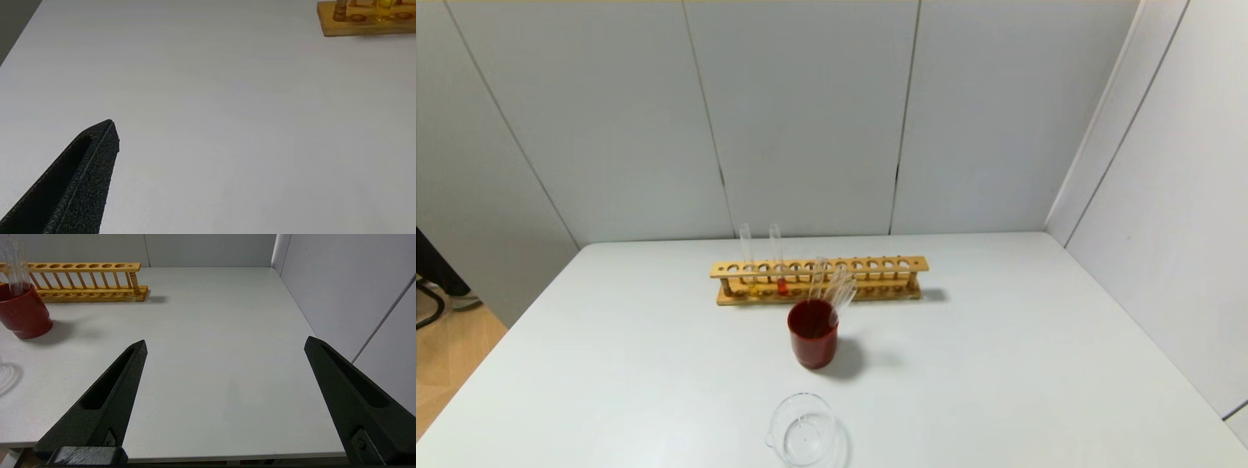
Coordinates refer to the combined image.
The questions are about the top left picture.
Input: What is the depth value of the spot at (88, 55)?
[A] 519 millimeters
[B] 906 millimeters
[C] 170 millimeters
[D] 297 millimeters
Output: [A]
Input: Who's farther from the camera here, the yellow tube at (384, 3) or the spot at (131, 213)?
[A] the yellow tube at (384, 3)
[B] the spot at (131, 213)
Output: [A]
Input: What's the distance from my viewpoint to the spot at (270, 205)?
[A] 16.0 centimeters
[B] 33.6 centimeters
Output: [B]
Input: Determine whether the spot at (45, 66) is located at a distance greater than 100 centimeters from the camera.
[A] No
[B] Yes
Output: [A]
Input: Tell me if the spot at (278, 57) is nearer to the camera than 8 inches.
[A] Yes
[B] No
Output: [B]
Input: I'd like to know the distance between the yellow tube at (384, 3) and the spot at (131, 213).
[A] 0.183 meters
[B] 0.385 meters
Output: [B]
